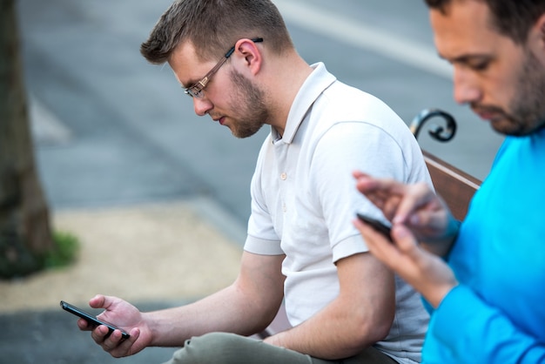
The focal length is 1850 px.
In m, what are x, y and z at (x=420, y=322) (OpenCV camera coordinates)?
(0.42, 0.40, 5.24)

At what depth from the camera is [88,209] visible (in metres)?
13.7

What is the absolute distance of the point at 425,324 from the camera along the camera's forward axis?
5254 mm

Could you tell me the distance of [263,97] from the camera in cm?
545

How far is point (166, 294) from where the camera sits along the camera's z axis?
11.1 m

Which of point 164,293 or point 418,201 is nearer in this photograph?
point 418,201

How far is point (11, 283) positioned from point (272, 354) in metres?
6.47

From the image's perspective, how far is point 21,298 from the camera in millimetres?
10914

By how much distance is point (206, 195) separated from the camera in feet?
47.3

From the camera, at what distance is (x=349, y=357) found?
5.20 meters

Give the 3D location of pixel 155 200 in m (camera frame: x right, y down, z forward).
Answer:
(-0.89, 0.14, 14.06)

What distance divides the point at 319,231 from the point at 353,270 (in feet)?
1.44

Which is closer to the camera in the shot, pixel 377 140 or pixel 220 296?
pixel 377 140

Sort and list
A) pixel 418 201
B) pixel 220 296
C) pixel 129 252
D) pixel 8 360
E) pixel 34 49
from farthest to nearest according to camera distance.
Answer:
pixel 34 49 → pixel 129 252 → pixel 8 360 → pixel 220 296 → pixel 418 201

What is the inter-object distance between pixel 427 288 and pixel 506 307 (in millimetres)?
168

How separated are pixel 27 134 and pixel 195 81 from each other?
5931 mm

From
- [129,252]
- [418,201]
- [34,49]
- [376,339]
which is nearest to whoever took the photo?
[418,201]

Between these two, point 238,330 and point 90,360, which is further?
point 90,360

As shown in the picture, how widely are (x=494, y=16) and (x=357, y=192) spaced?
1.25 metres

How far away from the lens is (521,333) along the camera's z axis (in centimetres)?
374

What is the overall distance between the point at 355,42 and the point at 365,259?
62.1 ft

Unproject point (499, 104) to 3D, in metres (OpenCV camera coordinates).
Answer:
(0.46, -0.16, 3.73)

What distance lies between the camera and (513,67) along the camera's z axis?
3646mm
